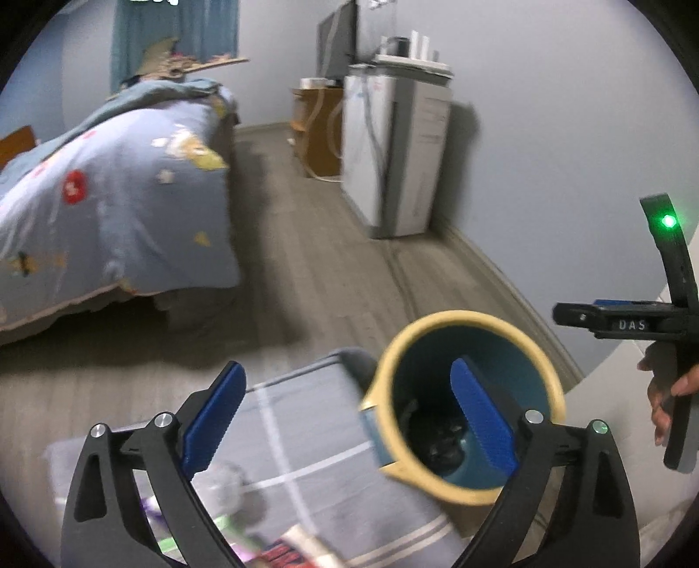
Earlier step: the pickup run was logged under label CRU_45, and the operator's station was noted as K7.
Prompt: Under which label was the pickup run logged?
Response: CRU_45

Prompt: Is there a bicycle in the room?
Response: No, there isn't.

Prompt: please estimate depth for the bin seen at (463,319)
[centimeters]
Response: 34.9 cm

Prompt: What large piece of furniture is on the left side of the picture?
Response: It is a bed with a patterned cover.

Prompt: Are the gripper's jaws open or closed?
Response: The gripper's jaws are open.

